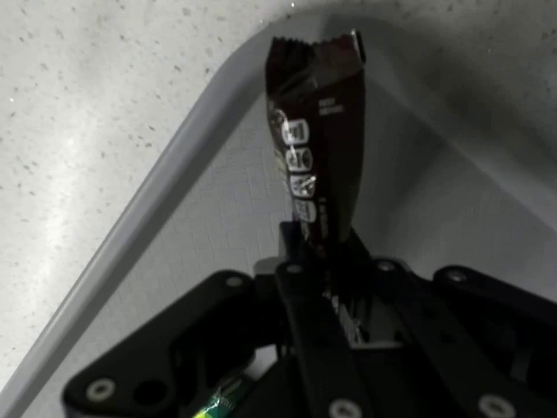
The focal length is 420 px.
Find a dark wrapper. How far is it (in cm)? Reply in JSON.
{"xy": [314, 70], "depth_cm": 12.1}
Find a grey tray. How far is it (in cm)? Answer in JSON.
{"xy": [471, 202], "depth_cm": 19.9}
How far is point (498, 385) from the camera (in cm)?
7.4
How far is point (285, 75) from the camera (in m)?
0.123
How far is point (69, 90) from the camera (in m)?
0.192
